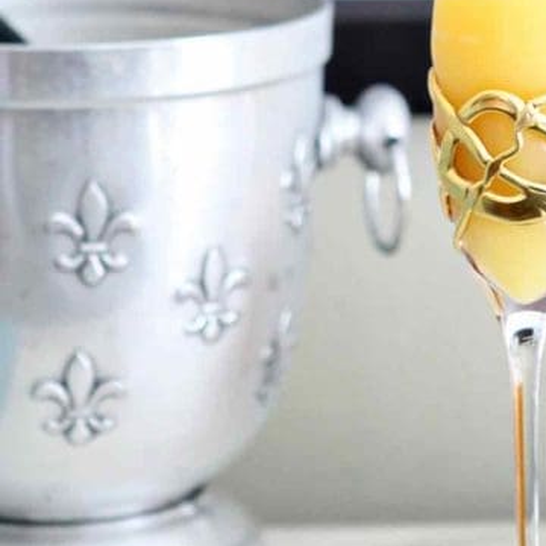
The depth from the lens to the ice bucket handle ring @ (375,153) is 107.7 centimetres.
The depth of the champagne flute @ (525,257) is 94.1 centimetres.
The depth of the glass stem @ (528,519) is 95.5 centimetres.
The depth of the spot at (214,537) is 106.5 centimetres.
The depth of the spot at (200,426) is 103.4 centimetres.
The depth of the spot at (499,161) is 92.4 centimetres.
